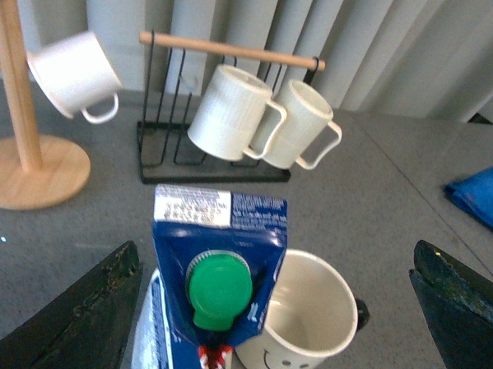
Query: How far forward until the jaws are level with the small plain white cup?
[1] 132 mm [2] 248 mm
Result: [2]
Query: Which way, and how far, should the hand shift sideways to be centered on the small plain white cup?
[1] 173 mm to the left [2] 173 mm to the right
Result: [1]
